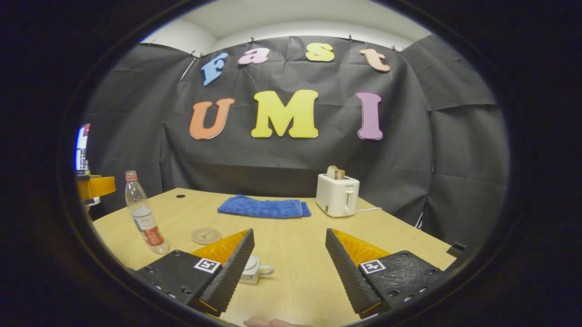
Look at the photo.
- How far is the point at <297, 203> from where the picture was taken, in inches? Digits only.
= 25.6
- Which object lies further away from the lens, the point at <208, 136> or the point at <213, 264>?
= point at <208, 136>
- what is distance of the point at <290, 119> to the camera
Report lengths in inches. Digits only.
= 30.2
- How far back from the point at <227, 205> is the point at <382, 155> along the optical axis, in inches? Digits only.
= 5.4
